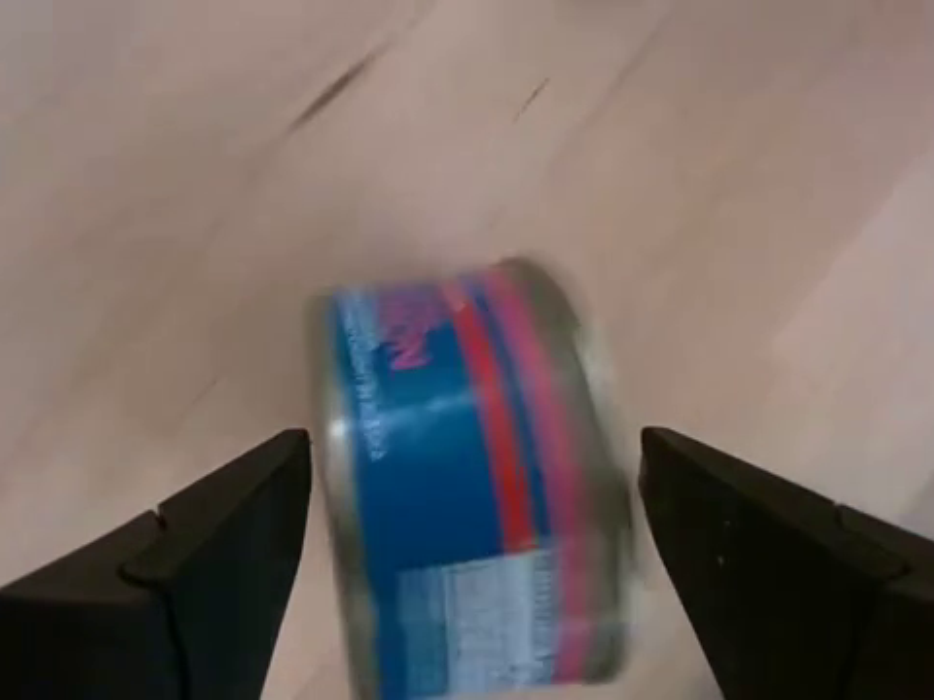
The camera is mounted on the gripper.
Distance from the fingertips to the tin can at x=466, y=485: 0.01 m.
